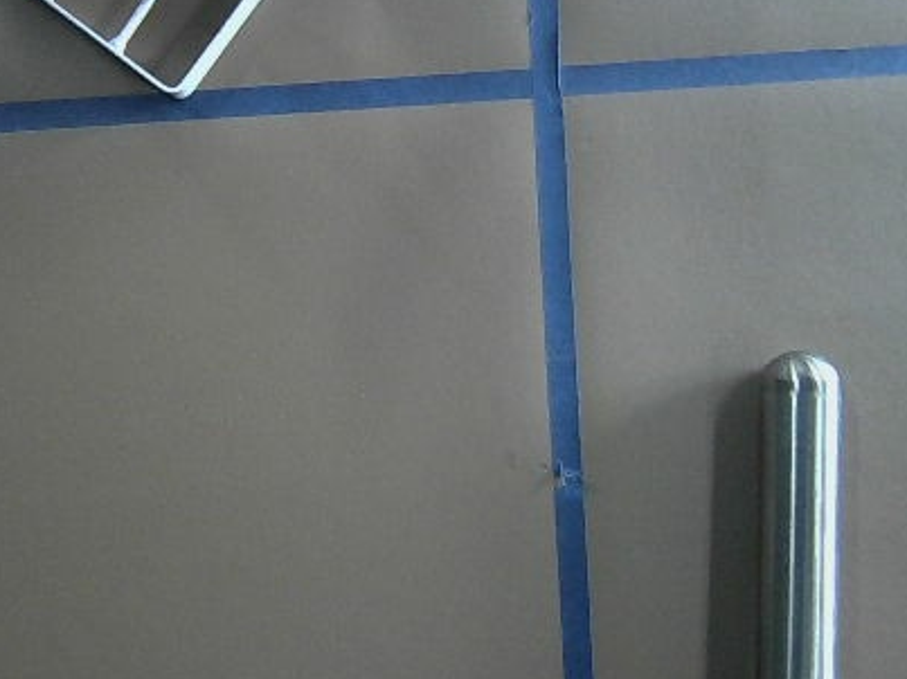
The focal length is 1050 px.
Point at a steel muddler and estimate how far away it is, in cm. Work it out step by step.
Location: (800, 610)
Edges: (762, 592), (839, 593)
Apparent size = √((839 − 762)² + (593 − 592)²) = 77 px
Physical size ≈ 2.4 cm
Depth = focal length × physical size ÷ apparent size = 1050 × 2.4 ÷ 77 = 32.7 cm
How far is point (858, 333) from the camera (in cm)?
34.9
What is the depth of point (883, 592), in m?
0.351
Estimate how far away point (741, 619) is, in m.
0.352
